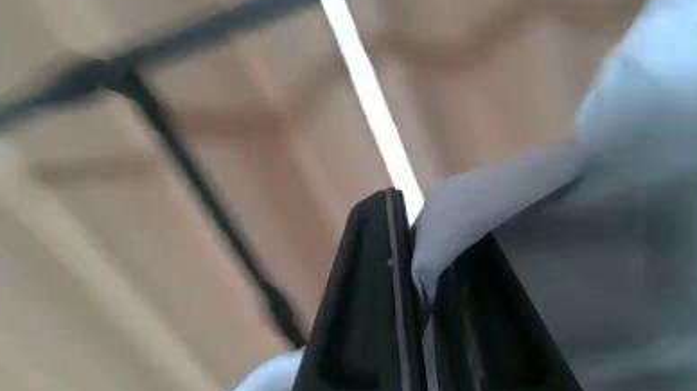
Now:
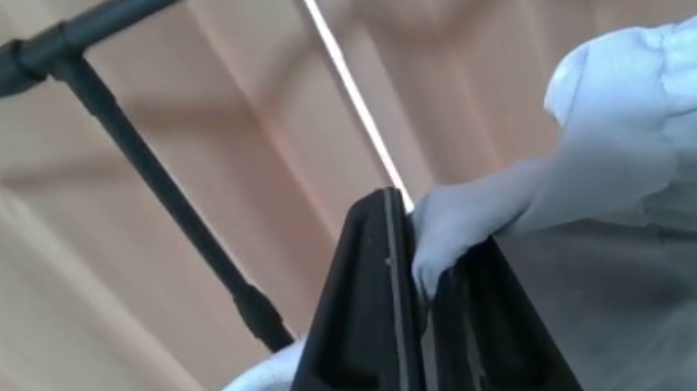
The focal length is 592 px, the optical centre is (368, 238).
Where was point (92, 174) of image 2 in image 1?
[119, 172]
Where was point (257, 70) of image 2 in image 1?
[287, 86]
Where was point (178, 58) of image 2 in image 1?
[213, 68]
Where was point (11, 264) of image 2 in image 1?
[34, 253]
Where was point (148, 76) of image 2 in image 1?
[184, 84]
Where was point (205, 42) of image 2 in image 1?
[239, 54]
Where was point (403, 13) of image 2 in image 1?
[429, 39]
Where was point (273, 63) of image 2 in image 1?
[304, 78]
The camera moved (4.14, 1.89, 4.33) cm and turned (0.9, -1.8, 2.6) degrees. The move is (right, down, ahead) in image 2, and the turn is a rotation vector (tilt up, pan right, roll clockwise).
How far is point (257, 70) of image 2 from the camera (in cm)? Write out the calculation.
Same point in image 1: (287, 86)
Lens distortion: small
Without the rotation = (287, 86) rotated by (-0.9, 1.8, -2.6) degrees = (300, 100)
Shift in x = 300 - 257 = 43 px
Pixels from centre = 300 - 368 = -68 px
Depth = (focal length * move right - pixels from centre * move ahead) / shift = (592 * 4.14 - (-68) * 4.33) / 43 = (2450.88 - (-294.44)) / 43 = 2745.32 / 43 = 63.8 cm
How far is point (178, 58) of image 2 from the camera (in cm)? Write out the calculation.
Same point in image 1: (213, 68)
Lens distortion: small
Without the rotation = (213, 68) rotated by (-0.9, 1.8, -2.6) degrees = (226, 86)
Shift in x = 226 - 178 = 48 px
Pixels from centre = 226 - 368 = -142 px
Depth = (focal length * move right - pixels from centre * move ahead) / shift = (592 * 4.14 - (-142) * 4.33) / 48 = (2450.88 - (-614.86)) / 48 = 3065.74 / 48 = 63.9 cm
